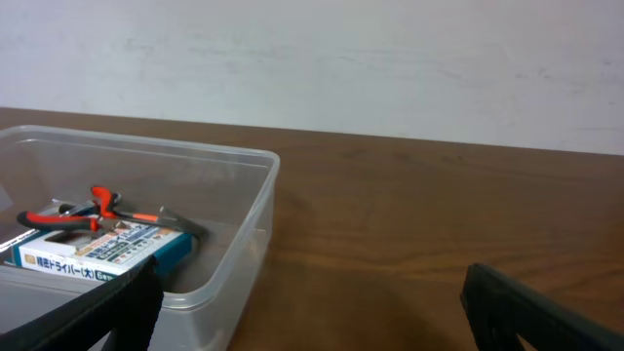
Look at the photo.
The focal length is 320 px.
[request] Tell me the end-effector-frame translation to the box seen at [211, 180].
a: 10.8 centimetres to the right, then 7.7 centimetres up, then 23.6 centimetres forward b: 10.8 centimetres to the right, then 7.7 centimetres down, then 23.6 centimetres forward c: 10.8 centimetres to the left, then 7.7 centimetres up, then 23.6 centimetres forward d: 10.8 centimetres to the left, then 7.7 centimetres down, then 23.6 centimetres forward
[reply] d: 10.8 centimetres to the left, then 7.7 centimetres down, then 23.6 centimetres forward
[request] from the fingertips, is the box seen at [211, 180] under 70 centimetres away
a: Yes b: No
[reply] a: Yes
